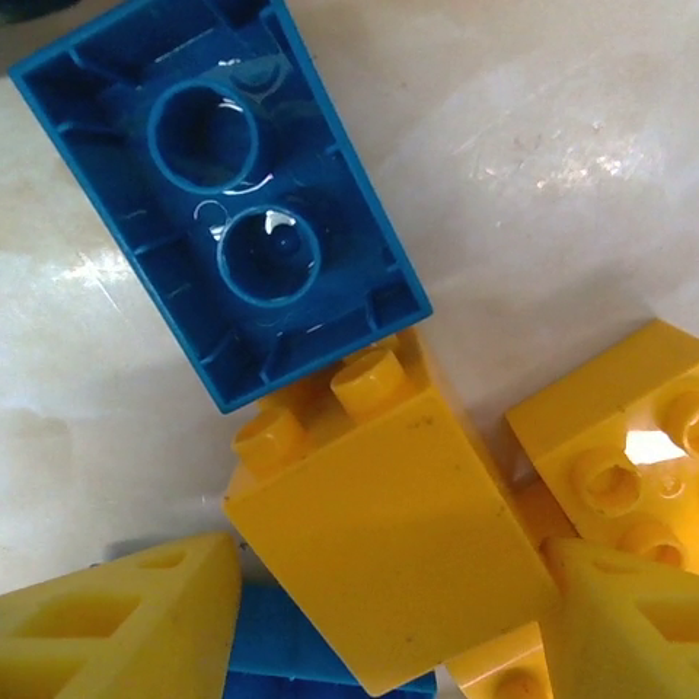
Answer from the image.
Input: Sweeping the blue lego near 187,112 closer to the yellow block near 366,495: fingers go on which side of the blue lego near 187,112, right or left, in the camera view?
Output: left
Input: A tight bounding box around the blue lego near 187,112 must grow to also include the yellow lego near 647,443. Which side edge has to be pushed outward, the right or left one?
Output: right
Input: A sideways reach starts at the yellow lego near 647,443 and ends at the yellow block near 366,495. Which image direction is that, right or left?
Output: left
